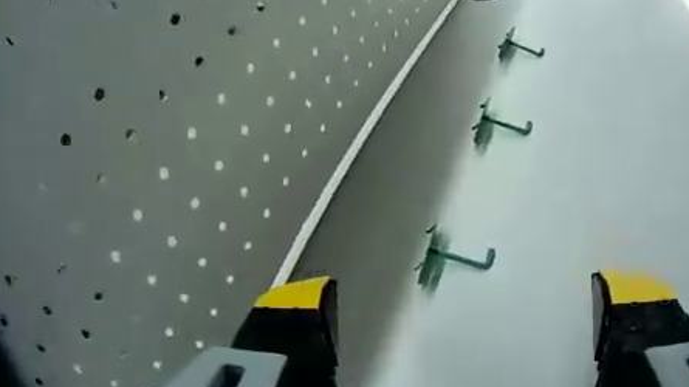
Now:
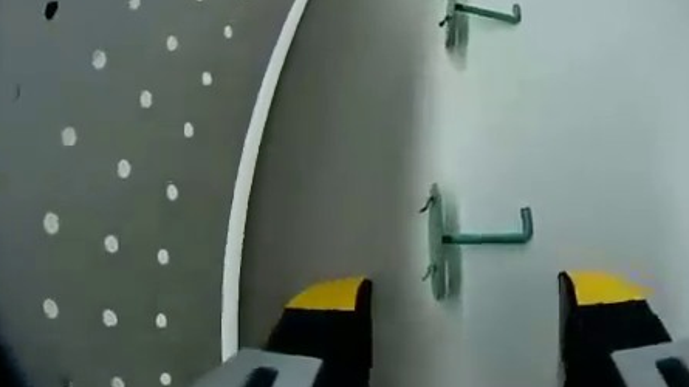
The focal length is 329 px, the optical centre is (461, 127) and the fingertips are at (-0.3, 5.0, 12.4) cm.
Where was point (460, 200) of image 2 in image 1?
[453, 237]
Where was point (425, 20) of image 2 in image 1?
[463, 124]
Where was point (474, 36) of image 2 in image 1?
[494, 140]
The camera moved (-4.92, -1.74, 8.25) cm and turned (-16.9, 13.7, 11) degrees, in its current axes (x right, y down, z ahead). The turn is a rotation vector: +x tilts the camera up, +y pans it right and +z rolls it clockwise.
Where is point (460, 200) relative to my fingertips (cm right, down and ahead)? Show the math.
Same point in image 1: (453, 237)
Lens distortion: small
Without the rotation = (453, 237) rotated by (16.9, -13.7, -11) degrees = (387, 145)
Parallax in x = 387 - 460 = -73 px
Pixels from centre = 387 - 461 = -74 px
Depth = (focal length * move right - pixels from centre * move ahead) / parallax = (329 * (-4.92) - (-74) * 8.25) / (-73) = (-1618.68 - (-610.5)) / (-73) = -1008.18 / (-73) = 13.8 cm
Right of the camera = (x - centre x) * depth / focal length = (460 - 461) * 13.8 / 329 = 0.0 cm
Down from the camera = (y - centre y) * depth / focal length = (200 - 127) * 13.8 / 329 = 3.1 cm
Offset = (right, down, depth) - fingertips = (0.0, 3.1, 13.8) - (-0.3, 5.0, 12.4) = (0.3, -1.9, 1.4) cm
If I closed now, would that point be between the fingertips? no
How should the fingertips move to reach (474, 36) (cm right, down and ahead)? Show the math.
Same point in image 1: (494, 140)
Lens distortion: small
Without the rotation = (494, 140) rotated by (16.9, -13.7, -11) degrees = (407, 42)
Parallax in x = 407 - 474 = -67 px
Pixels from centre = 407 - 461 = -54 px
Depth = (focal length * move right - pixels from centre * move ahead) / parallax = (329 * (-4.92) - (-54) * 8.25) / (-67) = (-1618.68 - (-445.5)) / (-67) = -1173.18 / (-67) = 17.5 cm
Right of the camera ≈ 0.7 cm
Down from the camera ≈ -5.0 cm
Offset = (right, down, depth) - fingertips = (0.7, -5.0, 17.5) - (-0.3, 5.0, 12.4) = (1.0, -10.0, 5.1) cm
If I closed now, would that point be between the fingertips? no
